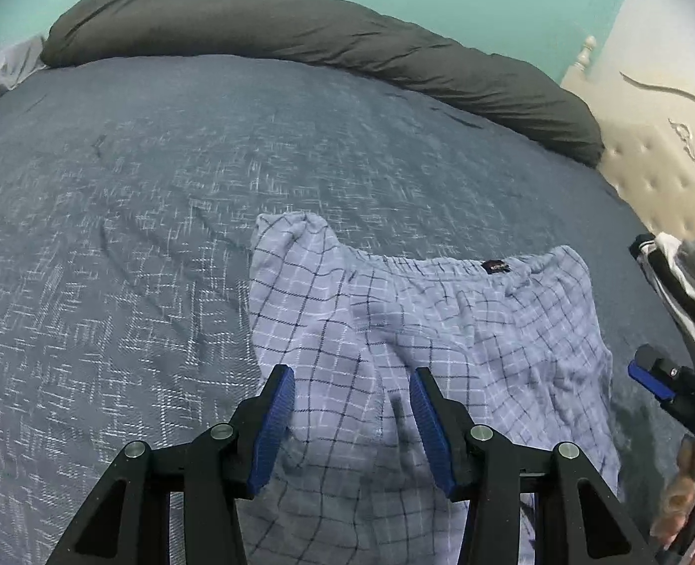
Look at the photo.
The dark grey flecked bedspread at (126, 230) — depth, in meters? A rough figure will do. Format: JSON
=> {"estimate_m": 0.16}
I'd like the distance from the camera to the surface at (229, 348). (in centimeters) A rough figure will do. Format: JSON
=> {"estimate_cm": 14}
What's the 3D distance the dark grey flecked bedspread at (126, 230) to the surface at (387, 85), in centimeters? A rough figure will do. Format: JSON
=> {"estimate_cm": 65}
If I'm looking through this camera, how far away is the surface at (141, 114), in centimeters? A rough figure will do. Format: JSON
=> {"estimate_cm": 26}
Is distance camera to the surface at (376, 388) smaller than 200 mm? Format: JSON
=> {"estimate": true}
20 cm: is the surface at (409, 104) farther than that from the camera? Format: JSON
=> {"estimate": true}
